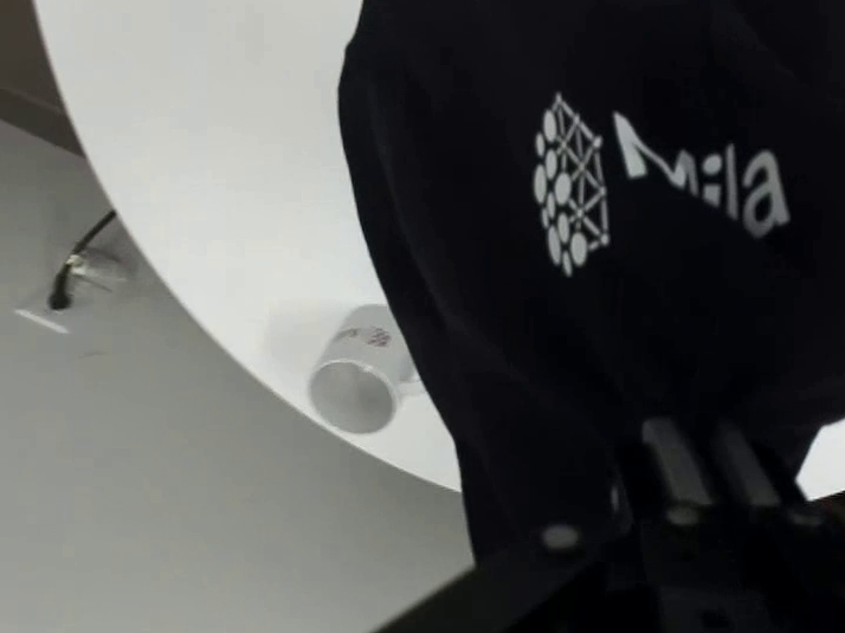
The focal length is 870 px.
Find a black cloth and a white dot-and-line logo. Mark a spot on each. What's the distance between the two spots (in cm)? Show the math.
Black cloth: pixel (700, 232), depth ≈ 18.6 cm
White dot-and-line logo: pixel (568, 147), depth ≈ 20.1 cm
Difference in the image plane ≈ 3.5 cm
Depth difference = 20.1 - 18.6 = 1.5 cm
Distance = √(difference in the image plane² + depth difference²) = √(3.5² + 1.5²) = 3.8 cm
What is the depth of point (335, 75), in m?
0.691
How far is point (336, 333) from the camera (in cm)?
82.5
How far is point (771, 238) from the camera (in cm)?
18.3
